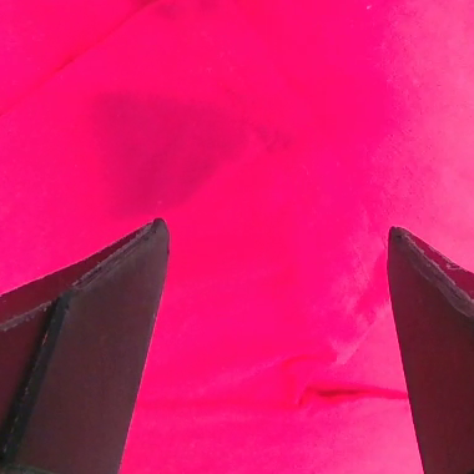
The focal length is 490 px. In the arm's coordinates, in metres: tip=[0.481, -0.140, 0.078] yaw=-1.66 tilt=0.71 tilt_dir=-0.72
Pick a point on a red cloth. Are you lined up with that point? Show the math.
Red cloth: at (290, 67)
Where the gripper would land if lowered vertically: (216, 179)
Error right in the image ~ 0.032 m
Error up in the image ~ 0.044 m
Image right, in the arm's axes = (cos(yaw), sin(yaw)) = (cos(-1.66), sin(-1.66)) = (-0.089, -0.996)
Image up, in the arm's axes = (-sin(yaw), cos(yaw)) = (0.996, -0.089)
Move = error right * image right + error up * image up = 0.032 * (-0.089, -0.996) + 0.044 * (0.996, -0.089) = (0.041, -0.036) m
New position = tip + move = (0.481, -0.140) + (0.041, -0.036) = (0.522, -0.176) m
Length of the move = sqrt(0.041**2 + (-0.036)**2) = 0.055 m
Lined up (within 0.02 m)? 0.055 >= 0.02, so no
